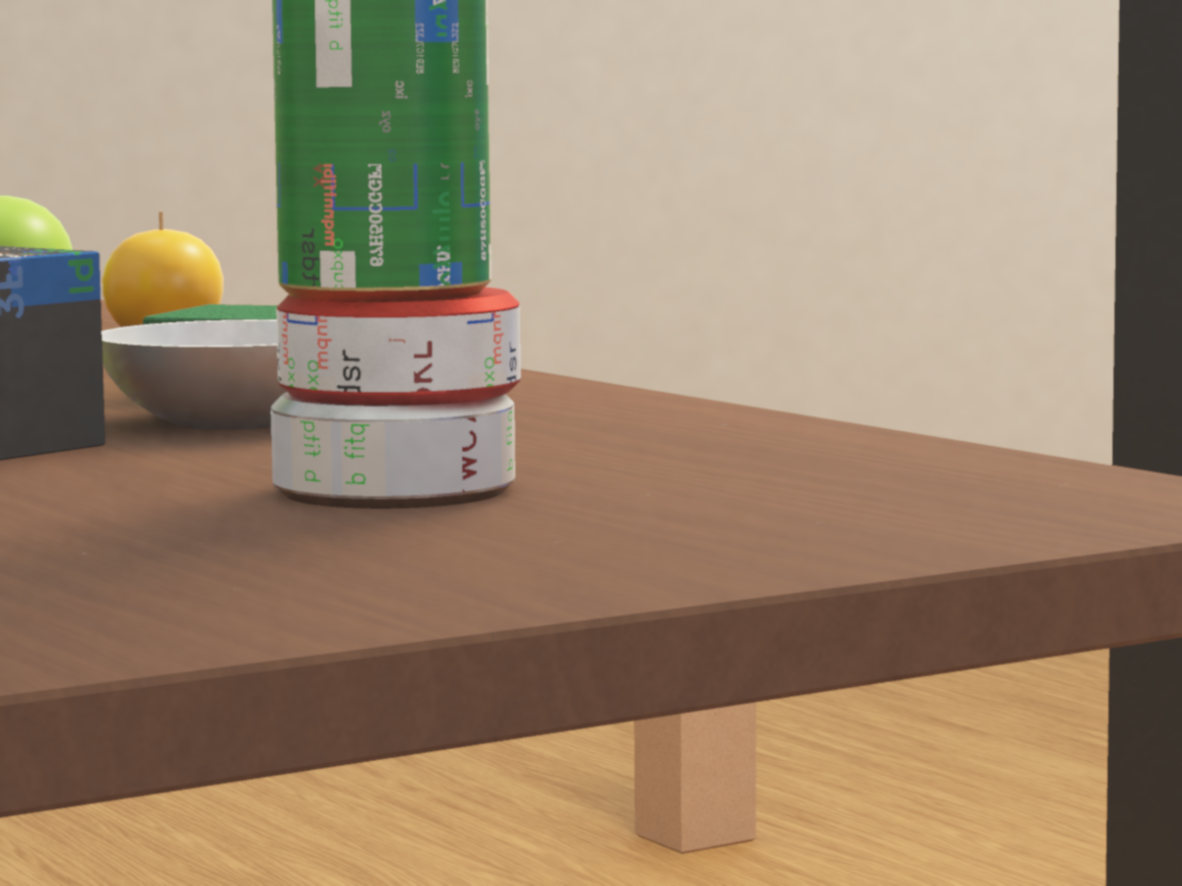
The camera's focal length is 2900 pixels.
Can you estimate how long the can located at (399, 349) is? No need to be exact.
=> It's 3 inches long.
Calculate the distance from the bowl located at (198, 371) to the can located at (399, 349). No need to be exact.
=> Just about 8 inches.
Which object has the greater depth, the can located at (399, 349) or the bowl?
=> The more distant is the bowl.
